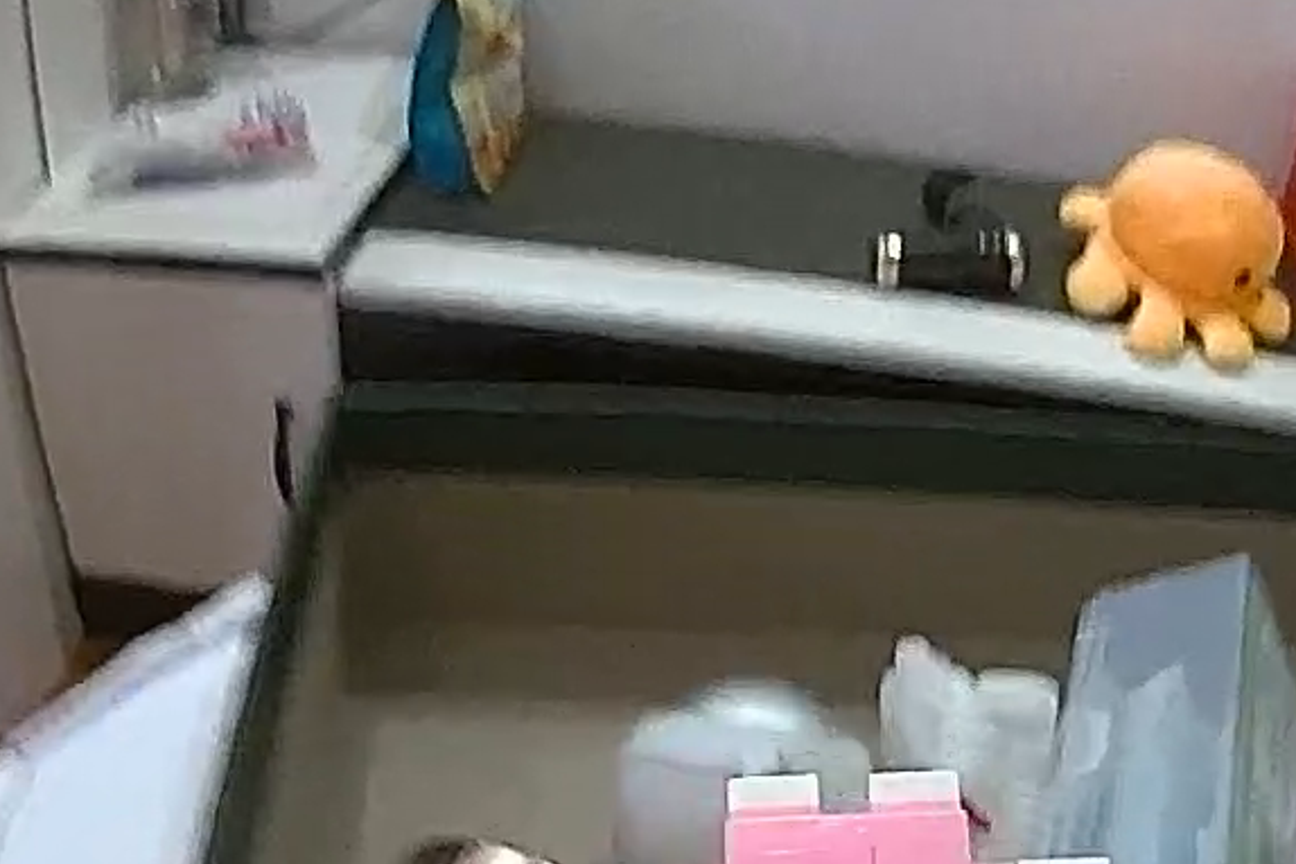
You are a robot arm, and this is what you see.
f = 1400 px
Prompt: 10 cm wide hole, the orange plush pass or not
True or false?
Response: false

